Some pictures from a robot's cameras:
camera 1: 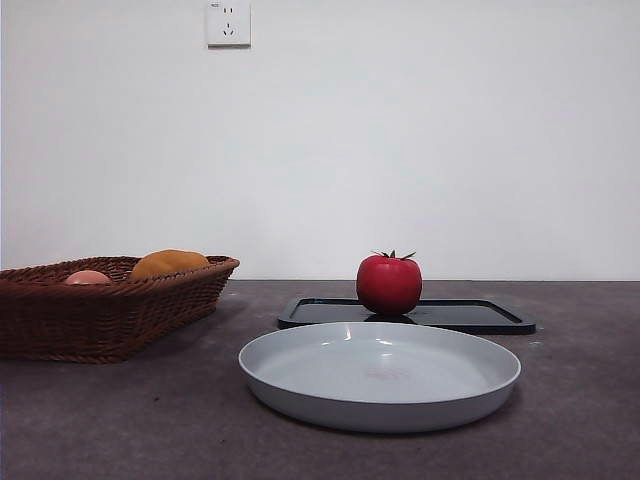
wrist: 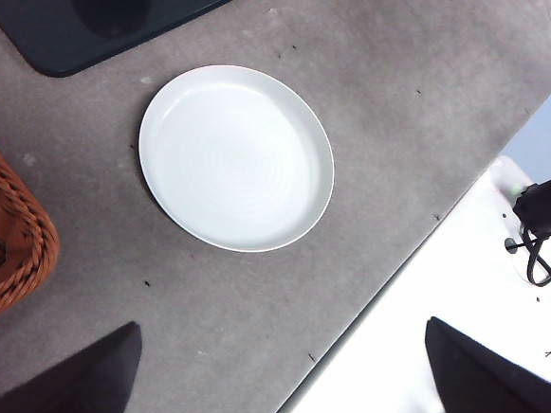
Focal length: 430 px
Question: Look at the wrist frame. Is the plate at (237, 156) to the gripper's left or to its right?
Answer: left

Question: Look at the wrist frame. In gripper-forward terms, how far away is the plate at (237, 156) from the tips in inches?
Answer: 12.1 in

